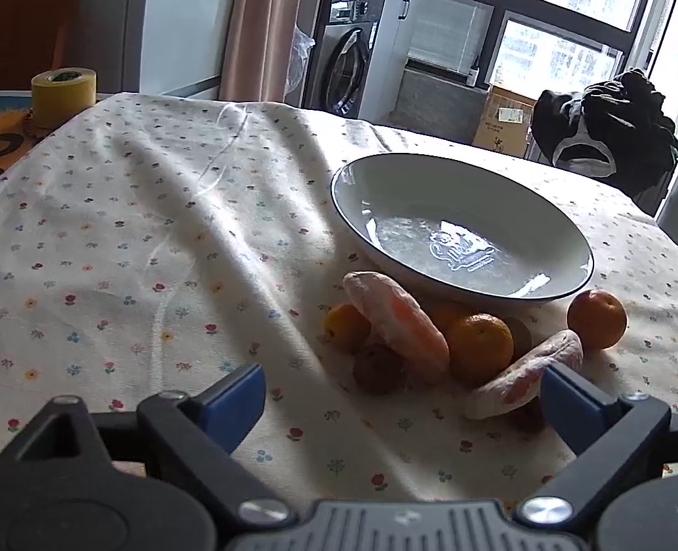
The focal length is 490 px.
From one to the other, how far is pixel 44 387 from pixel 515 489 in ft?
0.775

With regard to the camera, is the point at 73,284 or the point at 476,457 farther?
the point at 73,284

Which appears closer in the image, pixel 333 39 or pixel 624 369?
pixel 624 369

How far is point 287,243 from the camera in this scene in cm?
34.4

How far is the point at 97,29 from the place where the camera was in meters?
0.875

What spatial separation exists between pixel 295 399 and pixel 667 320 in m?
0.320

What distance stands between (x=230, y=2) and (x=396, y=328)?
1166 millimetres

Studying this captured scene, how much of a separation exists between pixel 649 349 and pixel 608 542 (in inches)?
12.99

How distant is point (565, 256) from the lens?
0.351 m

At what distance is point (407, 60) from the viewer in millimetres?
2695

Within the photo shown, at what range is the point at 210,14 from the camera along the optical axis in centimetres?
104.8

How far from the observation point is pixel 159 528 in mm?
57

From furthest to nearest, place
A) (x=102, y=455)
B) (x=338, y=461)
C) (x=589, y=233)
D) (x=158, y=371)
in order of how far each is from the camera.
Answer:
(x=589, y=233), (x=158, y=371), (x=338, y=461), (x=102, y=455)

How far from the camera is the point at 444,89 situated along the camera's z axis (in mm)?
2679

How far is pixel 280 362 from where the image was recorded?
0.817 feet

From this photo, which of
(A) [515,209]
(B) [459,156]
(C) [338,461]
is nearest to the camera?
(C) [338,461]

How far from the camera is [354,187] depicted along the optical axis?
1.224 ft

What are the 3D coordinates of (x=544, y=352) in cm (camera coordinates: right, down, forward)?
(10.6, 4.1, 23.5)

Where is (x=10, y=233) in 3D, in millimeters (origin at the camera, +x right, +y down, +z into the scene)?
(-239, -27, 289)

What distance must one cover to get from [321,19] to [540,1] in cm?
156.0

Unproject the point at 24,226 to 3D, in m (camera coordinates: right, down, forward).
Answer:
(-0.232, -0.032, 0.298)

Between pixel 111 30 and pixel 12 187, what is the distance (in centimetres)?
74.5

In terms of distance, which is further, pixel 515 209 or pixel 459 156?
pixel 459 156
